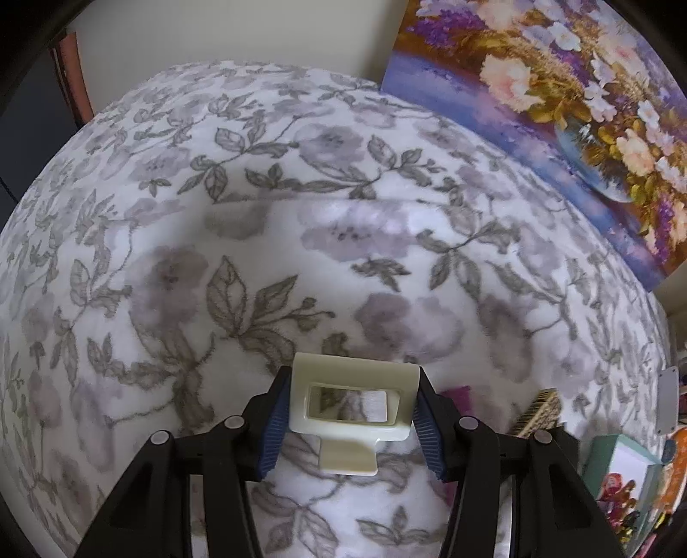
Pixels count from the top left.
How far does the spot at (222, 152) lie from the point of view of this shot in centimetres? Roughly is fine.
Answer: ~19cm
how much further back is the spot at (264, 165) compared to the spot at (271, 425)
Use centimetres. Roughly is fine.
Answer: ~12cm
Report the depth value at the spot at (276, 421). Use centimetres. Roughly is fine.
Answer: ~8cm
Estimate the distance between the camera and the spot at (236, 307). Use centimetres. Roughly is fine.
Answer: ~15cm
